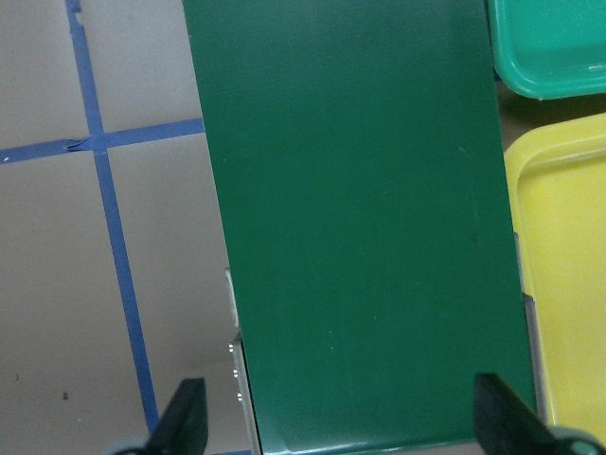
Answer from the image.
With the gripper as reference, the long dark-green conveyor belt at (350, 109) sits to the right.
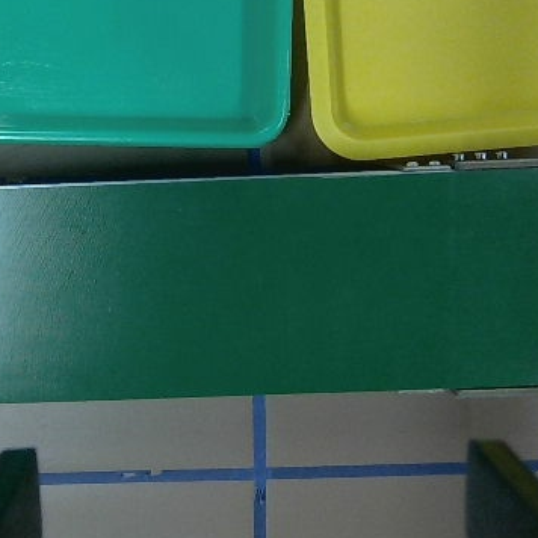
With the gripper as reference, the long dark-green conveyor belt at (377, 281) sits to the right.
